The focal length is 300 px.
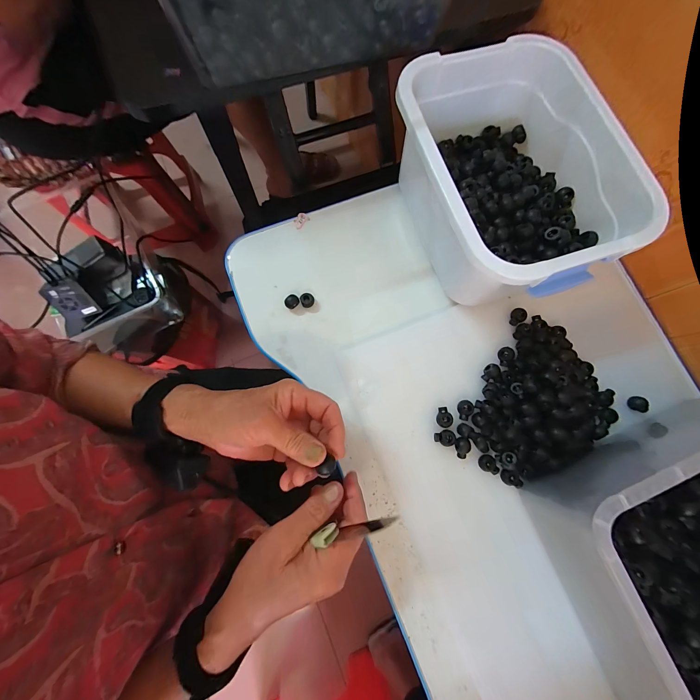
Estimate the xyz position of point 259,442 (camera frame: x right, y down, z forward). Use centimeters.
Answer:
(-7.5, 7.7, 25.0)

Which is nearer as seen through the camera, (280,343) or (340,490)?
(340,490)

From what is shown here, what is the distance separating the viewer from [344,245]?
390 mm

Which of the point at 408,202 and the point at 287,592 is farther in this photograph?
the point at 408,202

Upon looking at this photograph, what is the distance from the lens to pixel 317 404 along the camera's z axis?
27.0 cm

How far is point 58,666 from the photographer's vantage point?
182 millimetres

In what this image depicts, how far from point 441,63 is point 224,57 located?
0.212m

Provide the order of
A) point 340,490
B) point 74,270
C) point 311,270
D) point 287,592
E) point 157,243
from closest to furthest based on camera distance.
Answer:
1. point 287,592
2. point 340,490
3. point 311,270
4. point 74,270
5. point 157,243

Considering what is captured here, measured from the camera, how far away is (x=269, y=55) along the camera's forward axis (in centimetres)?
28.5

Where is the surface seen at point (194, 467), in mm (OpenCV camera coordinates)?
(-149, 111, 284)

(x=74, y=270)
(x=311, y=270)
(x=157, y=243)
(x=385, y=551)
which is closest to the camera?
(x=385, y=551)

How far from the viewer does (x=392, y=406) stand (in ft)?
1.126

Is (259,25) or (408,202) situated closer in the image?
(259,25)

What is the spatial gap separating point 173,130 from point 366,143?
717 millimetres

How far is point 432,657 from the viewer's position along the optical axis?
30.2cm

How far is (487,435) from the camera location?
31.8cm

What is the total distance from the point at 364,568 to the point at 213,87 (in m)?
1.264

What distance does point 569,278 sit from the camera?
0.296 metres

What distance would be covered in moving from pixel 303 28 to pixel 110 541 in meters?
0.486

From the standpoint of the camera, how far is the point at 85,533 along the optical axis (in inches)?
9.05

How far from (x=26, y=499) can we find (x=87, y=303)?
0.585m

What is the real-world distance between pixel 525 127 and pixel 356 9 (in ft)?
0.724

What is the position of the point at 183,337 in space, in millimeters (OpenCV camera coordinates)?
(-442, -33, 794)
